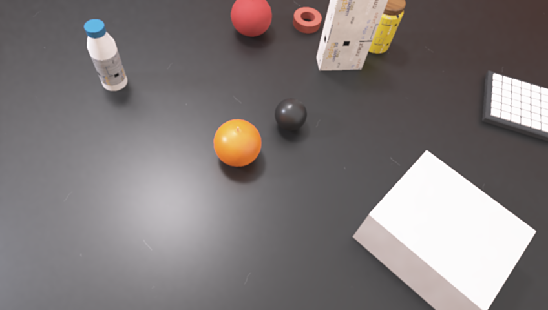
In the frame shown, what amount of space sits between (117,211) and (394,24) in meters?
0.60

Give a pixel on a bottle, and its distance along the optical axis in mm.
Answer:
(105, 55), 675 mm

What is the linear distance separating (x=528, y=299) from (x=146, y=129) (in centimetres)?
66.6

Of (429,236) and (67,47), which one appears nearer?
(429,236)

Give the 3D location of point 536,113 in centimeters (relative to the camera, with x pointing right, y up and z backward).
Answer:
(50.3, 7.9, -78.3)

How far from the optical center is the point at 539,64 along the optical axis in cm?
88.0

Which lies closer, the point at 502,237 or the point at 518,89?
the point at 502,237

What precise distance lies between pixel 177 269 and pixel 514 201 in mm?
568

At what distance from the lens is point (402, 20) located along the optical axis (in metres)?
0.92

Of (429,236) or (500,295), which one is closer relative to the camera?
(429,236)

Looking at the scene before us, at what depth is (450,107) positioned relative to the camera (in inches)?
31.31

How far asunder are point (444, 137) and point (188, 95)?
481 mm

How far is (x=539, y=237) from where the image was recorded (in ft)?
2.19

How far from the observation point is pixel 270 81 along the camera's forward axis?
791 mm

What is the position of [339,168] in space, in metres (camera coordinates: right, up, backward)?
(0.113, -0.023, -0.703)

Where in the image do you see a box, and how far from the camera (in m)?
(444,237), 0.553 m

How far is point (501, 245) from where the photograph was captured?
55.5cm

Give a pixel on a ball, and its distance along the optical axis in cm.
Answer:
(291, 114), 69.0 cm

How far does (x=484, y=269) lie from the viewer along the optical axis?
21.04 inches

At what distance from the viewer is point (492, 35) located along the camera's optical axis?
36.06 inches
